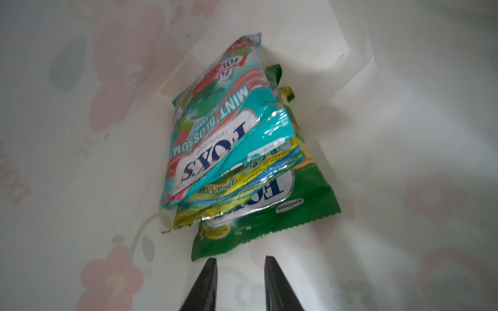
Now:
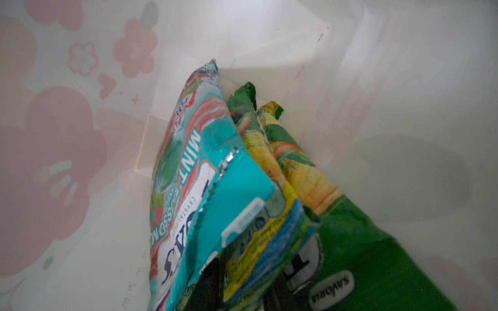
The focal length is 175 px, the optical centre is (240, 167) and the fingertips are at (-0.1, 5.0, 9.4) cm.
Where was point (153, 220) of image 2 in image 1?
[177, 139]
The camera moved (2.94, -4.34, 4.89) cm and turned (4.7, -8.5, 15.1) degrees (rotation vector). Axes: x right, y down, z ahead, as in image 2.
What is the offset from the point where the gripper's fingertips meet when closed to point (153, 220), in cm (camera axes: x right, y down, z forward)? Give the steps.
Match in image 1: (177, 139)
Lens distortion: small, but non-square pixels can throw off triangulation
Depth: about 13.8 cm
Right of the camera: about -6.8 cm
Down from the camera: about 3.9 cm
From the fingertips = (right, down, depth) - fingertips = (-6.8, 3.9, 13.8) - (-0.1, 5.0, 9.4) = (-6.7, -1.1, 4.4) cm
Would closing now pinch that exact spot? no
